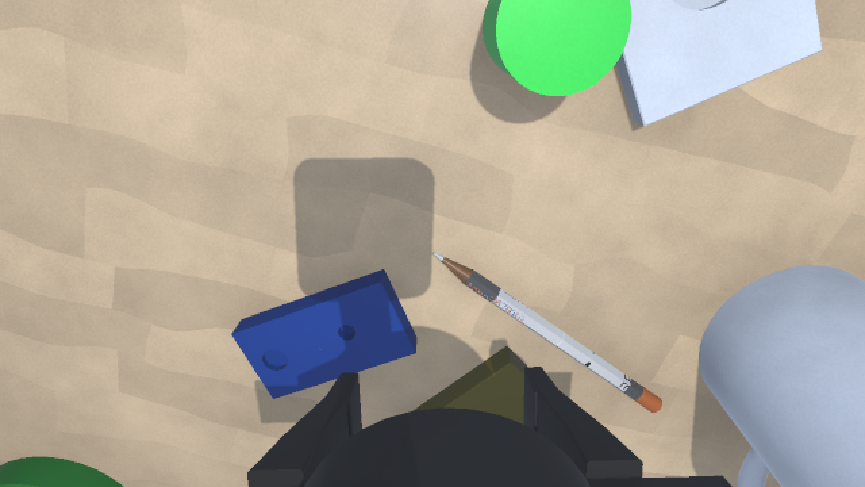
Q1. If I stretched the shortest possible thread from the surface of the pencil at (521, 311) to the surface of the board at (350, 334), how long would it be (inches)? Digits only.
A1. 0.9

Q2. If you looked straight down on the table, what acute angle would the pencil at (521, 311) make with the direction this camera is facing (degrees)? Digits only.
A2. 55

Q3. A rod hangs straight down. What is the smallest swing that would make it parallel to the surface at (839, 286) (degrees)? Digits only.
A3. 0

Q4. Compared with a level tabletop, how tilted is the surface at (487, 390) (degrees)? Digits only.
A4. 1

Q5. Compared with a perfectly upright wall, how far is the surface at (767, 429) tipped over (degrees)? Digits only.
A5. 0

